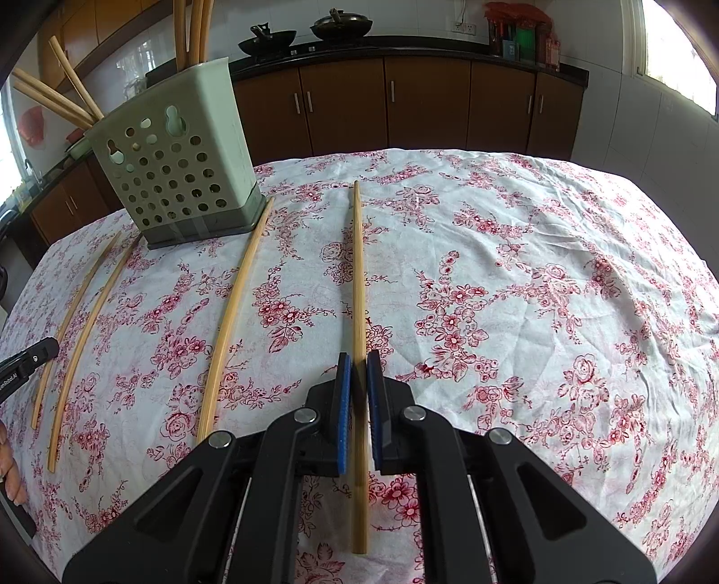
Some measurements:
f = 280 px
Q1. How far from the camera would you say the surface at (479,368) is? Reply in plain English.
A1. Depth: 124mm.

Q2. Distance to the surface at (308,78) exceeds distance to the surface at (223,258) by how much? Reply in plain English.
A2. Roughly 766mm.

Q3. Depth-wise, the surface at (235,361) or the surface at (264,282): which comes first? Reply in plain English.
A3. It's the surface at (235,361).

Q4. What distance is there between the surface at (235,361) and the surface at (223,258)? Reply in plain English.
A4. I'd say 95mm.

